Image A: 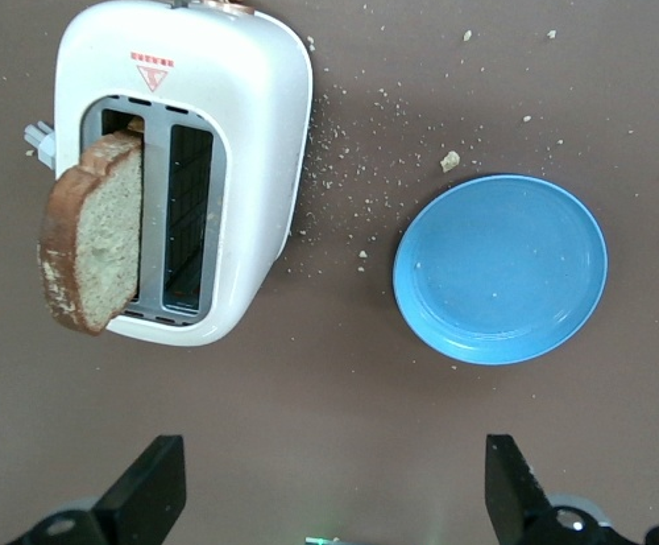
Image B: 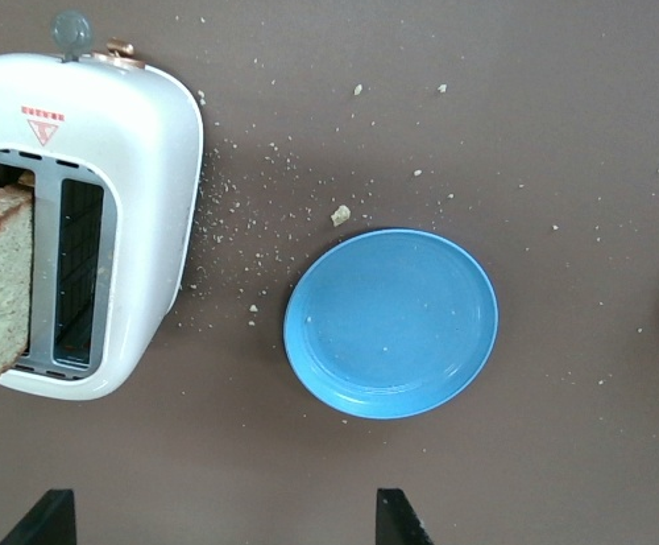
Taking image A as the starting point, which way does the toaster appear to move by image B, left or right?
Left.
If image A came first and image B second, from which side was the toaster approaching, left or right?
Right.
